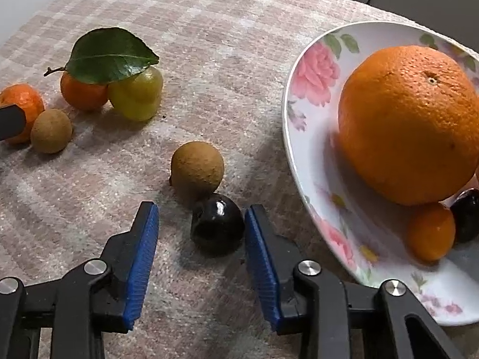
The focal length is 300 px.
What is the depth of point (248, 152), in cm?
15.3
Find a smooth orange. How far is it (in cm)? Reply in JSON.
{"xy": [411, 127], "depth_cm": 8.5}
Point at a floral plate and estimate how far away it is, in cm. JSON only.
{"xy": [373, 246], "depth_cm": 9.5}
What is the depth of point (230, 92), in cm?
17.9
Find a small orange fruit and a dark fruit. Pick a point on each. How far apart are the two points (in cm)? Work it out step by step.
Small orange fruit: pixel (21, 94), depth ≈ 16.5 cm
Dark fruit: pixel (216, 220), depth ≈ 11.7 cm
Gap in the image plane ≈ 13.5 cm
Depth gap = 16.5 − 11.7 = 4.8 cm
Distance = √(gap in the image plane² + depth gap²) = √(13.5² + 4.8²) = 14.3 cm
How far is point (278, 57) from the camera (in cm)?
19.4
